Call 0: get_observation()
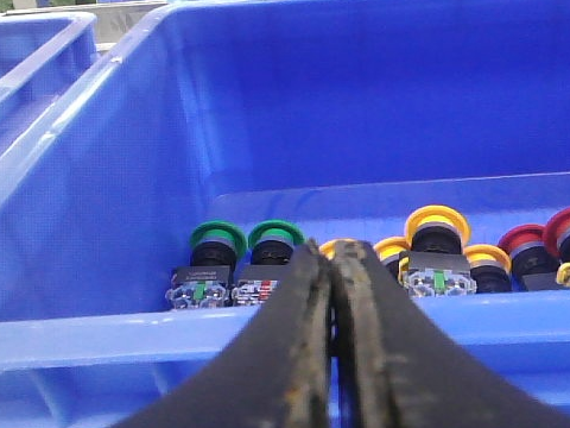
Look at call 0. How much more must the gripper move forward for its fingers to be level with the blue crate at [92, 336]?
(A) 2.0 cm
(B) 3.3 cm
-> A
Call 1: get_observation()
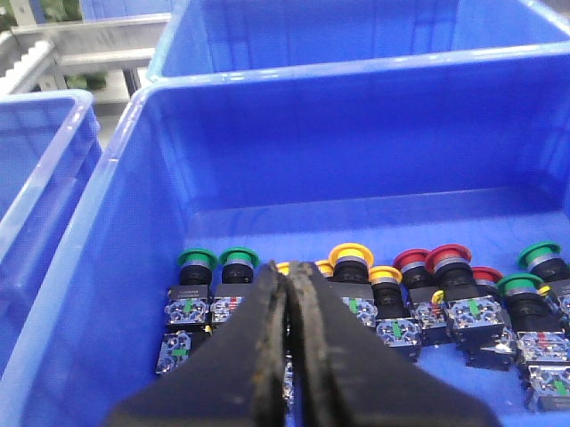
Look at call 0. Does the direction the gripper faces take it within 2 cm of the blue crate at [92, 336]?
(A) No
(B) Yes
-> A
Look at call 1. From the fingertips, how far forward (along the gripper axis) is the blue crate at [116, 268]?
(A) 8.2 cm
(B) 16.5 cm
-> B
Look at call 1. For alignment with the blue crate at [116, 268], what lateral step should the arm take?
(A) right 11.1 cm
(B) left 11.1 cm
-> B
